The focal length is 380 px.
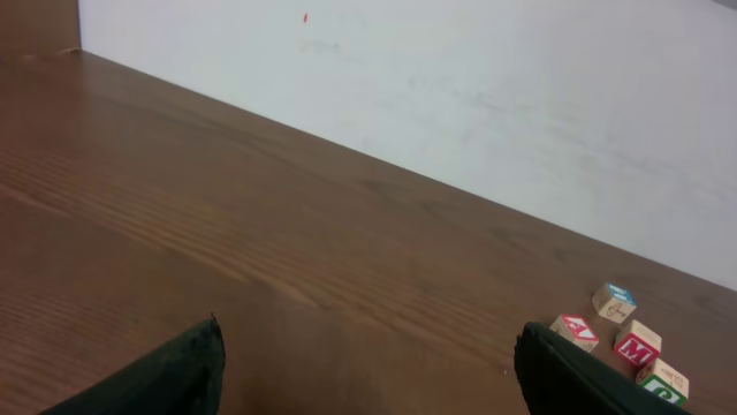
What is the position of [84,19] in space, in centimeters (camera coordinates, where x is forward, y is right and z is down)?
(57.7, -44.7, -29.5)

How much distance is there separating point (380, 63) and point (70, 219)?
1.366 feet

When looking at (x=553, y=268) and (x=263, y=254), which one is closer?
(x=263, y=254)

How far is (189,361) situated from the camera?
0.078m

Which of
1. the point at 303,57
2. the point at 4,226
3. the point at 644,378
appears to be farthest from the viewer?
the point at 303,57

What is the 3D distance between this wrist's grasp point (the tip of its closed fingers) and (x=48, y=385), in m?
0.224

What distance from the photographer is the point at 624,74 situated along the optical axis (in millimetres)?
508

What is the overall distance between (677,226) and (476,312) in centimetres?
45.8

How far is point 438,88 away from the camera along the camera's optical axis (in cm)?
54.8

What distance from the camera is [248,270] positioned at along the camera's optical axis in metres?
0.327

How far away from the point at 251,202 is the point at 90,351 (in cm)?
20.9

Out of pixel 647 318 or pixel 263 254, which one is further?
pixel 647 318

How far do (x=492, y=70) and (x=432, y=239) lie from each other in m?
0.259

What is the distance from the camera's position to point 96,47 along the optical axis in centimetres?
59.6

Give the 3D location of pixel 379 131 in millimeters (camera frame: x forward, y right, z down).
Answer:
(593, 13, -121)

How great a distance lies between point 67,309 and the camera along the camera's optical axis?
0.248 metres

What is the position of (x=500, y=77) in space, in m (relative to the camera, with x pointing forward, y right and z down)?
(0.529, 0.183, -0.186)

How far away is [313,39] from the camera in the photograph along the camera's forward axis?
54.2 centimetres

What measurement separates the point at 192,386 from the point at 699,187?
2.398ft

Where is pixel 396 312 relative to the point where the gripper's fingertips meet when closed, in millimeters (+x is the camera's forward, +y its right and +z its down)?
(246, 24, 61)

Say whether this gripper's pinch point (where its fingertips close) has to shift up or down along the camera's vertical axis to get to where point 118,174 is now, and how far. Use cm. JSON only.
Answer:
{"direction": "up", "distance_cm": 6.8}

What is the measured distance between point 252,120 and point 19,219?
0.344 meters

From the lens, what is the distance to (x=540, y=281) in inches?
18.17

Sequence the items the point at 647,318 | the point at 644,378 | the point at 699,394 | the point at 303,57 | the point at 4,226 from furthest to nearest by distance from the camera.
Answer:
1. the point at 303,57
2. the point at 647,318
3. the point at 699,394
4. the point at 644,378
5. the point at 4,226

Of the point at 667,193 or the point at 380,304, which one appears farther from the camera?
the point at 667,193

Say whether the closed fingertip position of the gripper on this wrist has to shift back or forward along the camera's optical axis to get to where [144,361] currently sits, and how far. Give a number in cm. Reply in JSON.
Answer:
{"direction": "back", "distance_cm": 2.6}

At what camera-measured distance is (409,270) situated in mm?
399
